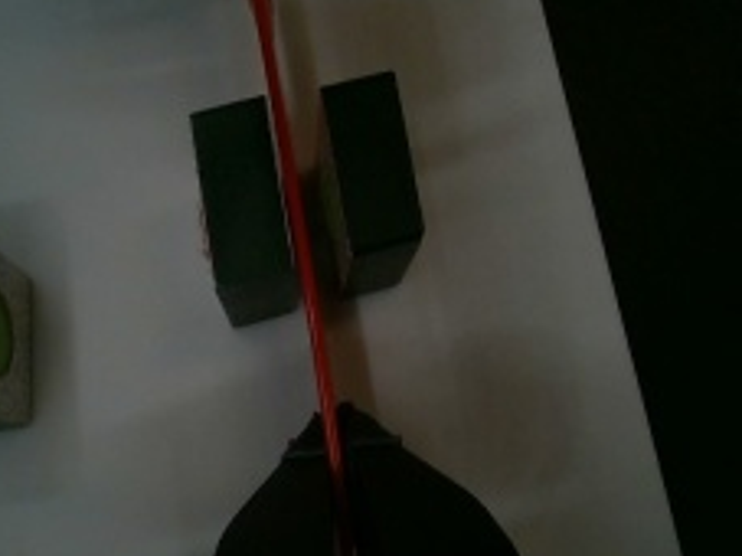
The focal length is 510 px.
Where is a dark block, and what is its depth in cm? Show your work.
Pixel: (233, 155)
Endpoints: (207, 218), (281, 206)
Size in the image = √((281 − 207)² + (218 − 206)²) = 75 px
Physical size ≈ 1.6 cm
Distance from the camera = focal length × physical size / size in the image = 510 × 1.6 / 75 = 10.9 cm
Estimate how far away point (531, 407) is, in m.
0.130
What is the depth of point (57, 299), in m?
0.133
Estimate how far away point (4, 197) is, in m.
0.135
